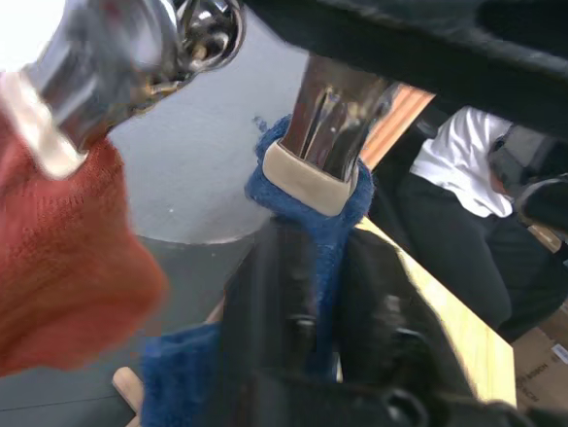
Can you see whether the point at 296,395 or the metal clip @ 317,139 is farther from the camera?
metal clip @ 317,139
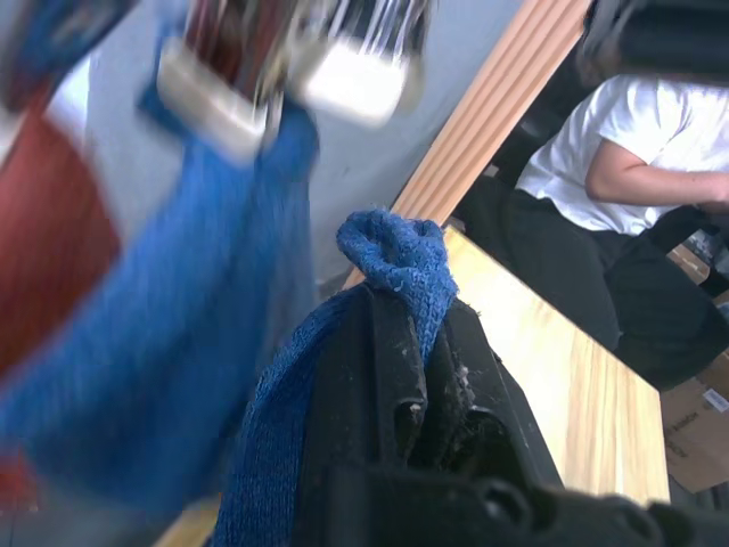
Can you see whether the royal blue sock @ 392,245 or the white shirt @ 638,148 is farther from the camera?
white shirt
